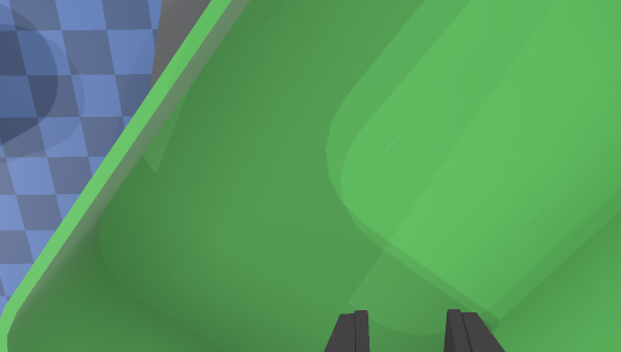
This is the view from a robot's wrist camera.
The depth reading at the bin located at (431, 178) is 7.5 inches.
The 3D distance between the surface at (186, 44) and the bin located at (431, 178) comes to 3.8 inches.
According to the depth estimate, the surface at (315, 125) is 7.4 inches from the camera.
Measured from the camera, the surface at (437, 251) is 7.9 inches away.
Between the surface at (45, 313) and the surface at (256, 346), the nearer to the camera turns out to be the surface at (45, 313).
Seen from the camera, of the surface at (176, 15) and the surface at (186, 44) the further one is the surface at (176, 15).
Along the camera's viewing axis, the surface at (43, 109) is 7.7 inches out.
